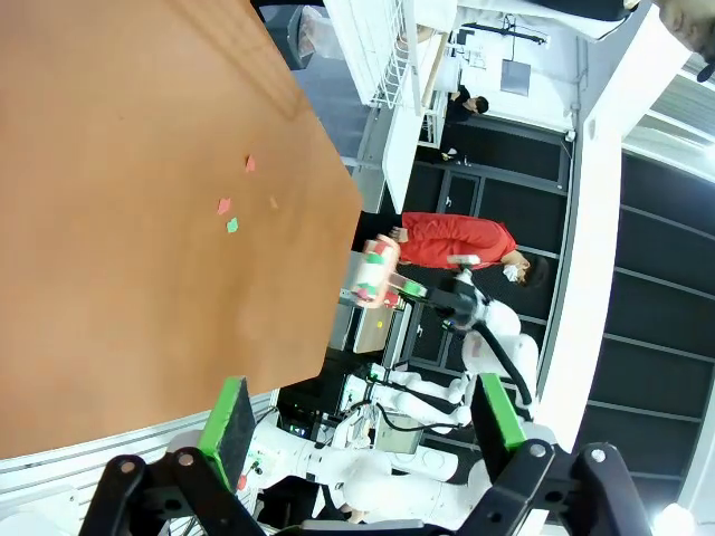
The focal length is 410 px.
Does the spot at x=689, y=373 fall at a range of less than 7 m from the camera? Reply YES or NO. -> YES
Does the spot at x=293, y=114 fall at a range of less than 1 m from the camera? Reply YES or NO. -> YES
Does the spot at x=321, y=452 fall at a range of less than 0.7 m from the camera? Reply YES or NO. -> NO
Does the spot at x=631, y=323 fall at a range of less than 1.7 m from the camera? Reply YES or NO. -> NO
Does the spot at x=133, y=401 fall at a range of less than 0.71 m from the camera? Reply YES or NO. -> YES
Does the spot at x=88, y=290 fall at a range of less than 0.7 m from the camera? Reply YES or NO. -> YES
